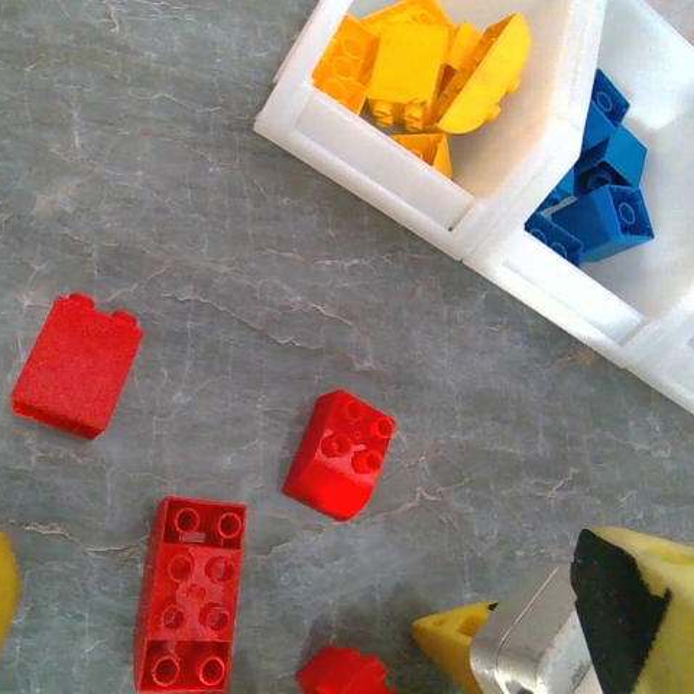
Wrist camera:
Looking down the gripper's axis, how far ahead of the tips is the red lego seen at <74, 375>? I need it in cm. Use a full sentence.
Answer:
The gripper's remaining advance to be level with the red lego seen at <74, 375> is 9.6 cm.
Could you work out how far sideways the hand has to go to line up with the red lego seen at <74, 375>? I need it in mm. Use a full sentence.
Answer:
With respect to the gripper tips, the lateral displacement of the red lego seen at <74, 375> is 72 mm to the left.
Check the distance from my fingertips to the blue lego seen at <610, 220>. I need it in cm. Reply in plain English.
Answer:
Straight-line range from the fingertips to the blue lego seen at <610, 220>: 30.4 cm.
